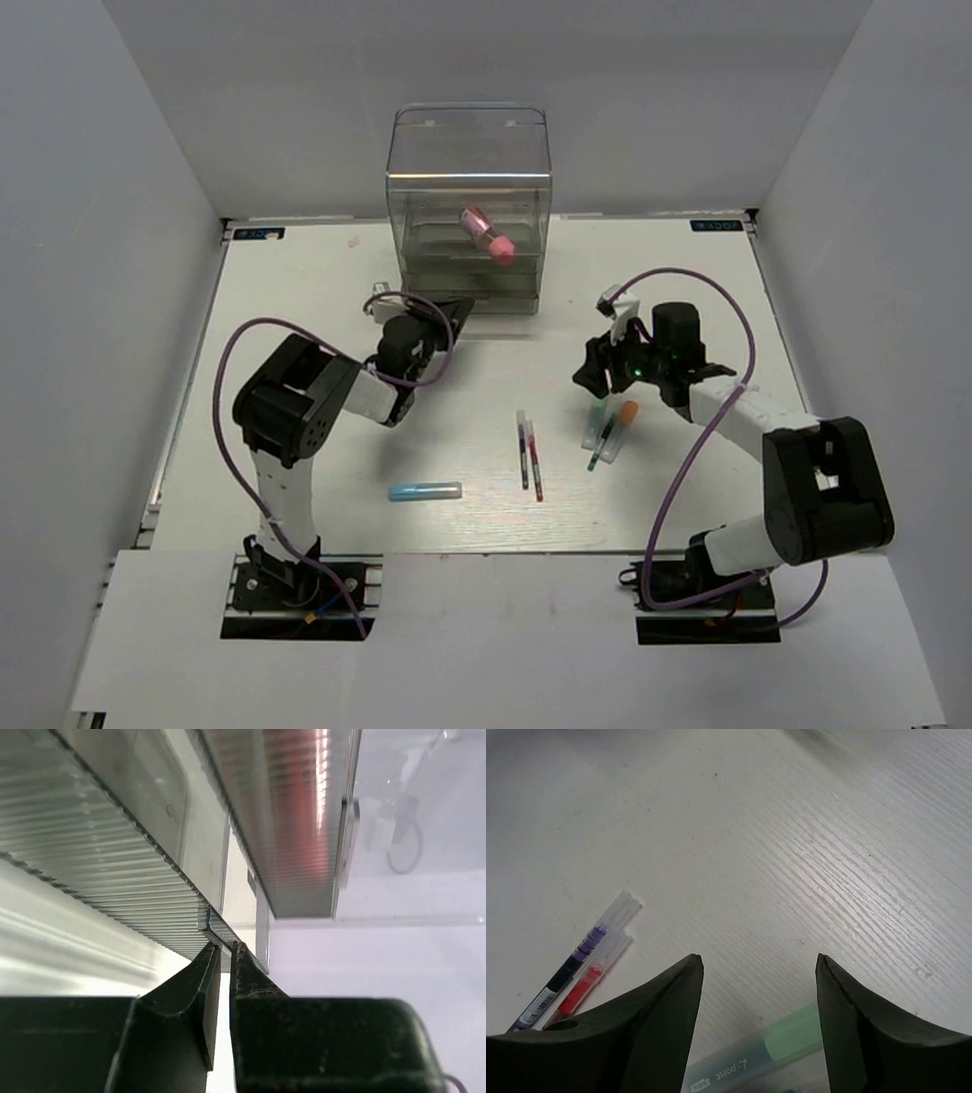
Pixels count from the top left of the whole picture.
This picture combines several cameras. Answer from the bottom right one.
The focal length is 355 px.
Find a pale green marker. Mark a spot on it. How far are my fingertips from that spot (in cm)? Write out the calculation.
Where the fingertips would meet: pixel (758, 964), depth ≈ 14.9 cm
Pale green marker: pixel (755, 1053), depth ≈ 21.1 cm
Ahead = object depth - fingertip depth = 21.1 - 14.9 = 6.2 cm
Right of the fingertips ≈ -0.4 cm
Down from the fingertips ≈ 6.1 cm
Total distance = sqrt(ahead^2 + right^2 + down^2) = sqrt(6.2^2 + (-0.4)^2 + 6.1^2) = 8.7 cm
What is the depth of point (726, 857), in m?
0.233
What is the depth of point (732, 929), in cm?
22.6
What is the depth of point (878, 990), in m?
0.207
